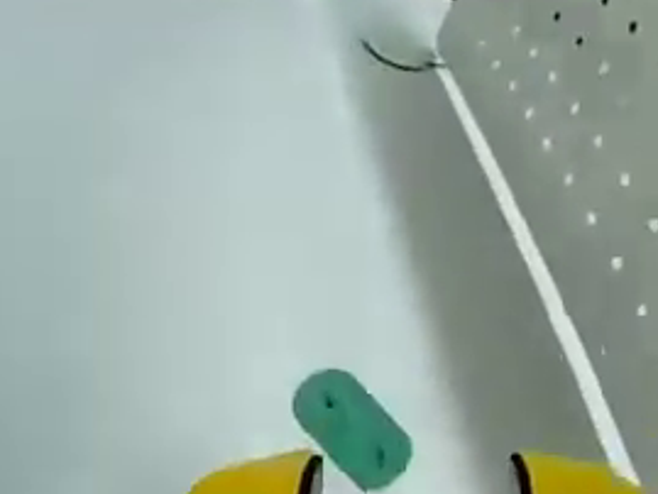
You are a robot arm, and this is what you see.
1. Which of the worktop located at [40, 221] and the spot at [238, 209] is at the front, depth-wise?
worktop located at [40, 221]
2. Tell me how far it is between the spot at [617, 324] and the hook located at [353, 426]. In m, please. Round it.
0.12
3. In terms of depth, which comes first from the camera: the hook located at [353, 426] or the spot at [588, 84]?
hook located at [353, 426]
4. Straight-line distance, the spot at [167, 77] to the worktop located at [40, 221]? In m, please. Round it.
0.12
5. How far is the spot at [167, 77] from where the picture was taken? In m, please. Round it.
0.27
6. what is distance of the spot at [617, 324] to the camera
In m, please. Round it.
0.20
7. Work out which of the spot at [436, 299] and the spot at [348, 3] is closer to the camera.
spot at [436, 299]
